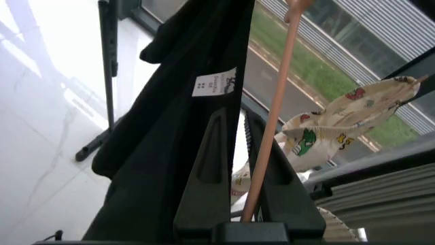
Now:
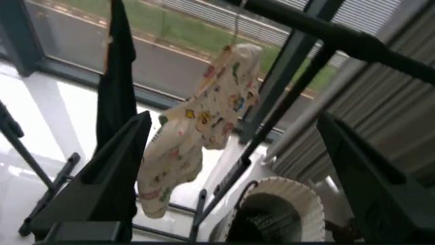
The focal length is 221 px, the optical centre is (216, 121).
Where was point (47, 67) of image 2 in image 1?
[138, 17]
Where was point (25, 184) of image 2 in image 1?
[90, 116]
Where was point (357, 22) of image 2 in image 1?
out of view
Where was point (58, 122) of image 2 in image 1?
[132, 71]
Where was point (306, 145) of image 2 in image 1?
[360, 189]
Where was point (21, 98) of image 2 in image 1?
hidden
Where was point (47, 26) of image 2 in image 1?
out of view
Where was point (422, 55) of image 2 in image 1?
out of view
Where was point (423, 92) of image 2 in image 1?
out of view
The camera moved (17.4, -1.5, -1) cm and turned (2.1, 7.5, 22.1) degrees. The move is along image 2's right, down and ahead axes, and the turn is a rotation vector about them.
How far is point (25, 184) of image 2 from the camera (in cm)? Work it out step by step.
In image 1: (90, 116)
Lens distortion: too large to triangulate
Depth ~ 100.5 cm
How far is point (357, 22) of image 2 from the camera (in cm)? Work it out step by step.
In image 1: out of view, so can't triangulate
Depth ~ 88.1 cm
